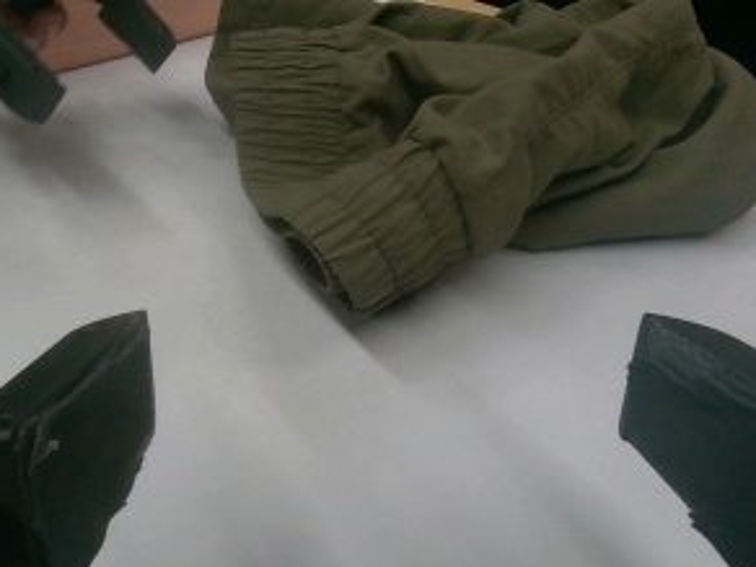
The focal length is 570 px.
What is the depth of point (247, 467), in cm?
17.9
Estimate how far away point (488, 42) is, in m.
0.271
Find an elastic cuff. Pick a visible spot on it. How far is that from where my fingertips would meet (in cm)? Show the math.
Where the fingertips would meet: pixel (375, 343), depth ≈ 11.2 cm
Elastic cuff: pixel (371, 234), depth ≈ 20.0 cm
Ahead = object depth − fingertip depth = 20.0 − 11.2 = 8.8 cm
Right of the fingertips ≈ 0.6 cm
Down from the fingertips ≈ -3.3 cm
Total distance = √(ahead² + right² + down²) = √(8.8² + 0.6² + (-3.3)²) = 9.4 cm
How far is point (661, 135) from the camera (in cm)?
24.6
